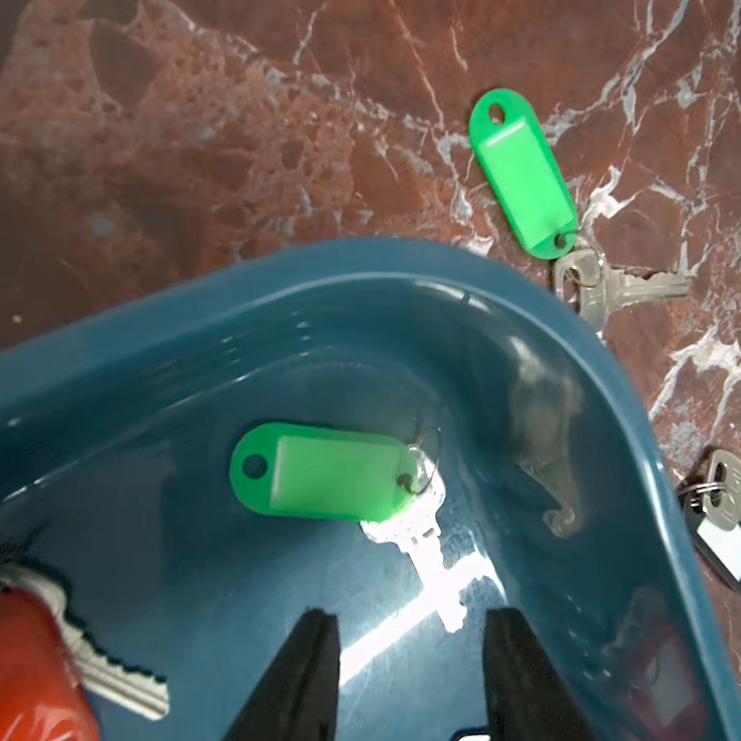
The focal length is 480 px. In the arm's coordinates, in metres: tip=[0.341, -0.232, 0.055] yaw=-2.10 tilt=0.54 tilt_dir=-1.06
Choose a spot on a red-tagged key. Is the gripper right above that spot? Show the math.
Red-tagged key: pixel (13, 678)
Where the gripper would land: (370, 555)
Offset right in the picture ~ -0.082 m
Offset up in the picture ~ -0.014 m
Picture right, in the arm's axes = (cos(yaw), sin(yaw)) = (cos(-2.10), sin(-2.10)) = (-0.505, -0.863)
Picture up, in the arm's axes = (-sin(yaw), cos(yaw)) = (0.863, -0.505)
Move = offset right * picture right + offset up * picture up = -0.082 * (-0.505, -0.863) + (-0.014) * (0.863, -0.505) = (0.029, 0.078) m
New position = tip + move = (0.341, -0.232) + (0.029, 0.078) = (0.370, -0.154) m
Distance to move = sqrt(0.029**2 + 0.078**2) = 0.083 m
Lined up (within 0.02 m)? 0.083 >= 0.02, so no
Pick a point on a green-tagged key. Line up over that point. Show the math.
Green-tagged key: pixel (322, 471)
Where the gripper would land: (370, 555)
Offset right in the picture ~ -0.014 m
Offset up in the picture ~ 0.024 m
Picture right, in the arm's axes = (cos(yaw), sin(yaw)) = (cos(-2.10), sin(-2.10)) = (-0.505, -0.863)
Picture up, in the arm's axes = (-sin(yaw), cos(yaw)) = (0.863, -0.505)
Move = offset right * picture right + offset up * picture up = -0.014 * (-0.505, -0.863) + 0.024 * (0.863, -0.505) = (0.028, 0.000) m
New position = tip + move = (0.341, -0.232) + (0.028, 0.000) = (0.369, -0.232) m
Distance to move = sqrt(0.028**2 + 0.000**2) = 0.028 m
Lined up before moving (within 0.02 m)? 0.028 >= 0.02, so no
